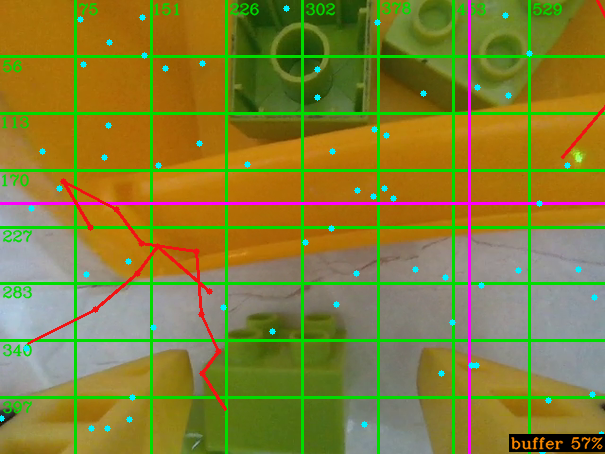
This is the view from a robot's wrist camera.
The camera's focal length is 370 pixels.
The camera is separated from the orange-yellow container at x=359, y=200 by 2.6 inches.
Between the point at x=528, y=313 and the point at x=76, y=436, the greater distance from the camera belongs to the point at x=528, y=313.
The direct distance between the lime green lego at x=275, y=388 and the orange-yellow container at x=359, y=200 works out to 1.8 inches.
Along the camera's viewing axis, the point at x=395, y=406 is 4.2 inches out.
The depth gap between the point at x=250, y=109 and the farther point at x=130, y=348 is 1.0 inches.
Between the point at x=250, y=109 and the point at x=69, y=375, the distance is 4.3 inches.
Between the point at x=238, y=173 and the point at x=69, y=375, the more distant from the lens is the point at x=69, y=375.
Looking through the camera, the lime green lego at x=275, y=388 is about 3.2 inches away.
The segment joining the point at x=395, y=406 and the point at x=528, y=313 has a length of 1.8 inches.
